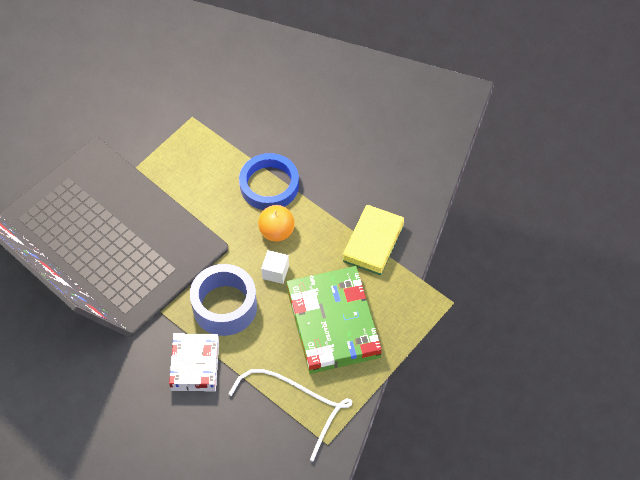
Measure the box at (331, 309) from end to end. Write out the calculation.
Physical size ≈ 15.7 cm
Opposite edges: (322, 273), (346, 365)
Size in pixels = √((346 - 322)² + (365 - 273)²) = 95 px
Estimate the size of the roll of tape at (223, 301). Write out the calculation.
Physical size ≈ 11.3 cm
Opposite edges: (217, 265), (230, 334)
Size in pixels = √((230 - 217)² + (334 - 265)²) = 70 px
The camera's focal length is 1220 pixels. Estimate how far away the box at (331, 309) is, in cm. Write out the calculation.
Distance from the camera = focal length × physical size / size in pixels = 1220 × 15.7 / 95 = 201.6 cm
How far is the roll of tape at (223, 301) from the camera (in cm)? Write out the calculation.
Distance from the camera = focal length × physical size / size in pixels = 1220 × 11.3 / 70 = 196.9 cm
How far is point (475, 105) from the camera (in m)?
2.159
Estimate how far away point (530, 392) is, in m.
2.686
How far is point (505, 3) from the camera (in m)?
3.264
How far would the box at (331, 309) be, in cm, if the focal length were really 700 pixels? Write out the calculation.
Distance from the camera = focal length × physical size / size in pixels = 700 × 15.7 / 95 = 115.7 cm
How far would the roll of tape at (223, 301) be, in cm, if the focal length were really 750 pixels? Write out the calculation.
Distance from the camera = focal length × physical size / size in pixels = 750 × 11.3 / 70 = 121.1 cm
